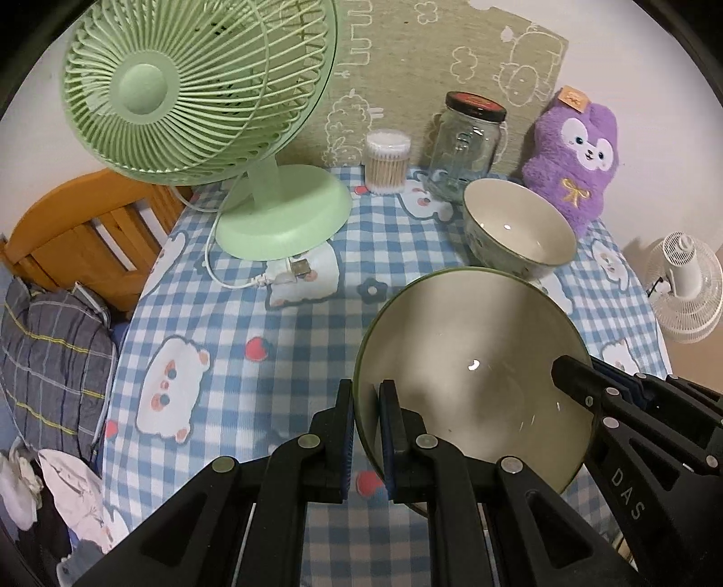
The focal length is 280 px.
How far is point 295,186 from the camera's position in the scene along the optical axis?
1.007 feet

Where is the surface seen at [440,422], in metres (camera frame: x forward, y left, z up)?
(0.155, -0.046, -0.065)

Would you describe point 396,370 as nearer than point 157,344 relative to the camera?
Yes

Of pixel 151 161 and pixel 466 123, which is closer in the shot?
pixel 151 161

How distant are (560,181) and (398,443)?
1.243 feet

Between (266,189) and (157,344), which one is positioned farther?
(266,189)

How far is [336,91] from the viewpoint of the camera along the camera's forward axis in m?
0.268

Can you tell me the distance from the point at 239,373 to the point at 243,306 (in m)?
0.067

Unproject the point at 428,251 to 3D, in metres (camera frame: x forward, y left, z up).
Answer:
(0.285, -0.067, 0.068)

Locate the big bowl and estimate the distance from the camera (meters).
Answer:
[470, 375], 0.162 meters

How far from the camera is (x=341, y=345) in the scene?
23.0 centimetres

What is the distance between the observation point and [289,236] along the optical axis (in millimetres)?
273

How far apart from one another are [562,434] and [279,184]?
33.8cm

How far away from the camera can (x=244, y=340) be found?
0.229 m

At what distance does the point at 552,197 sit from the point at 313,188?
31.5 centimetres

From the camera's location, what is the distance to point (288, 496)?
0.055 meters

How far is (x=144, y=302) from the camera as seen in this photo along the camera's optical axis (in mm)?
245

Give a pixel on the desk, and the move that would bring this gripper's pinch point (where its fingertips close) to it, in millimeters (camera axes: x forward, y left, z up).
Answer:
[289, 334], offset (104, 64, 18)

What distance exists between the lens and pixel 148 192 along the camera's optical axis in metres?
0.312

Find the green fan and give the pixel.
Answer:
(199, 90)
